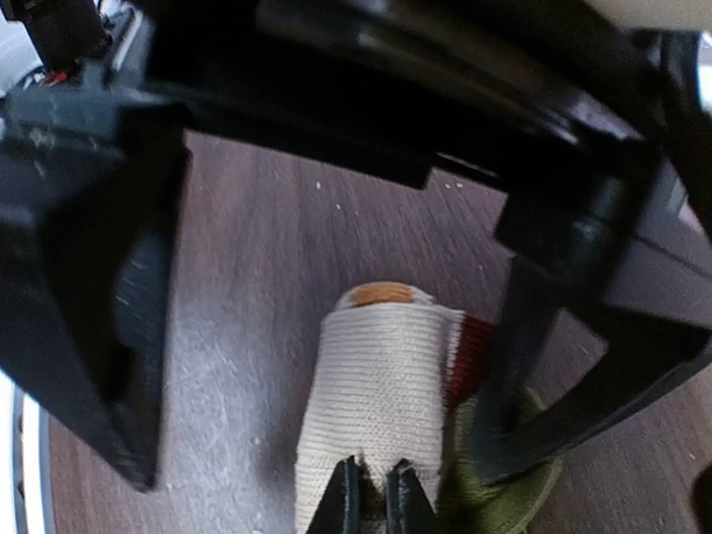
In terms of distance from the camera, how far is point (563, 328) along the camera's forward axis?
0.14m

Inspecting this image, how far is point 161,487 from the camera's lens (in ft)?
0.36

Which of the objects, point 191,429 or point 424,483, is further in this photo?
point 191,429

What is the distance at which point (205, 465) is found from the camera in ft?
0.38

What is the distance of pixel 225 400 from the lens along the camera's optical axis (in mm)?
127

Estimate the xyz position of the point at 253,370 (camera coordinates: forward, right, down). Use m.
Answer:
(0.132, -0.036, 0.036)

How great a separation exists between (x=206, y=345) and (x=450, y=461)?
9.3 cm

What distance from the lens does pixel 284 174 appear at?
18.0 centimetres

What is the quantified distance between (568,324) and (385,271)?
0.250 ft

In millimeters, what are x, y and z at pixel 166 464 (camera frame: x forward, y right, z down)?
(114, -66, 68)

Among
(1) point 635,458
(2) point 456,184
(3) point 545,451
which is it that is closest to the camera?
(3) point 545,451

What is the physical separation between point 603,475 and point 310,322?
0.401ft

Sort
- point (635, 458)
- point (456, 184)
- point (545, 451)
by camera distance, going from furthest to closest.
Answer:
1. point (456, 184)
2. point (635, 458)
3. point (545, 451)

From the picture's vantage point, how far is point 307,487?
104 millimetres

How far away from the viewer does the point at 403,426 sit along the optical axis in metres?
0.09

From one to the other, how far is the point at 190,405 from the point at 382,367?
0.07 metres

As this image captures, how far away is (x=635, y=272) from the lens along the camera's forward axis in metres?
0.04

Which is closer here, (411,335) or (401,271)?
(411,335)

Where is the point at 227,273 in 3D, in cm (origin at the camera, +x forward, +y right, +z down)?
(15.2, -5.1, 0.3)

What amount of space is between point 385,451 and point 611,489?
9.1cm

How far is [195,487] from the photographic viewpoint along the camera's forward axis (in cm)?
11.0

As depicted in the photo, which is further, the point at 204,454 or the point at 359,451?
the point at 204,454

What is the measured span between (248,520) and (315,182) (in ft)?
0.46
